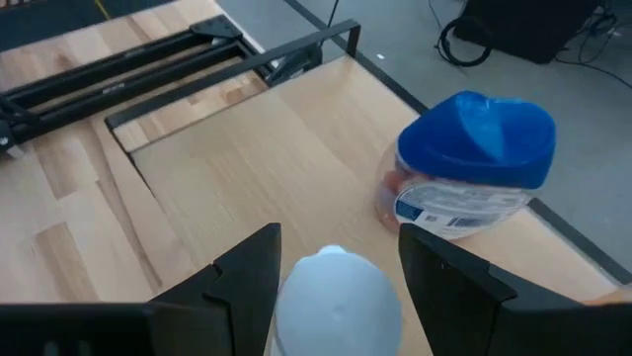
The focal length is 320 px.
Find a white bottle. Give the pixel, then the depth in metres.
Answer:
(336,296), 0.085 metres

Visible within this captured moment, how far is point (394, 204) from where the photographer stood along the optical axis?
17.5 cm

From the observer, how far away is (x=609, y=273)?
1.210m

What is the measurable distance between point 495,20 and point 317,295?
82.67 inches

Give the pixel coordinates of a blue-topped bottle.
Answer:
[474,157]

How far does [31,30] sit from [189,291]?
1.617m

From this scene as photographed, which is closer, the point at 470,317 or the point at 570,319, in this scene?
the point at 570,319

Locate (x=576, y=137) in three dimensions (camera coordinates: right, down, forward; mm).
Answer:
(1309, -210, 1578)

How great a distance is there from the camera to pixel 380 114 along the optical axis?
0.830 ft

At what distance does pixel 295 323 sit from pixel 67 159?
16.38 inches

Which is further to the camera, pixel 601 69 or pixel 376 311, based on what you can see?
pixel 601 69

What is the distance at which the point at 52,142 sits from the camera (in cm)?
38.9

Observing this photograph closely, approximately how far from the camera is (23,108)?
0.389 m

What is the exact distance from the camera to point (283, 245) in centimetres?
19.2

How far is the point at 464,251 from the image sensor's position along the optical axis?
0.270 feet

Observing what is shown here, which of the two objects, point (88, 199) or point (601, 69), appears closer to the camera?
point (88, 199)

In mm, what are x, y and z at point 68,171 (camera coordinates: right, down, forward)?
(-285, -10, 370)

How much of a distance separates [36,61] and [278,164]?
1.541 ft

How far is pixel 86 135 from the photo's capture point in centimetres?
39.8
